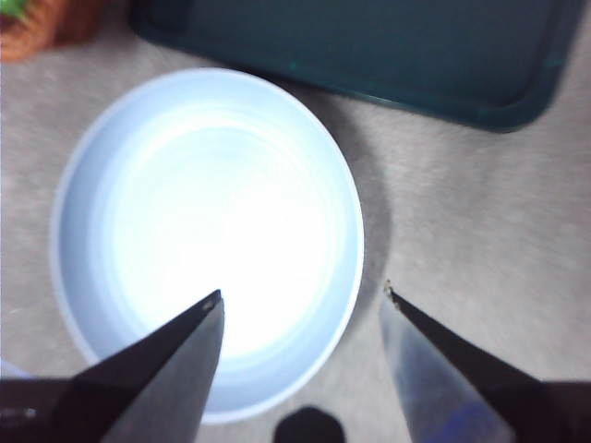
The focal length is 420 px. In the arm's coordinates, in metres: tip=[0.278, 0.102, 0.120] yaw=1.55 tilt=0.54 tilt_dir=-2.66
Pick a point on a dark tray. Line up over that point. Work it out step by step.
Dark tray: at (478, 64)
Spot straight below the gripper: (347, 285)
Error right in the picture ~ 0.067 m
Error up in the picture ~ 0.115 m
Picture right, in the arm's axes = (cos(yaw), sin(yaw)) = (cos(1.55), sin(1.55)) = (0.021, 1.000)
Picture up, in the arm's axes = (-sin(yaw), cos(yaw)) = (-1.000, 0.021)
Move = error right * picture right + error up * picture up = 0.067 * (0.021, 1.000) + 0.115 * (-1.000, 0.021) = (-0.114, 0.069) m
New position = tip + move = (0.278, 0.102) + (-0.114, 0.069) = (0.164, 0.171) m
Distance to move = sqrt((-0.114)**2 + 0.069**2) = 0.133 m
Already lined up (within 0.02 m)? 0.133 >= 0.02, so no
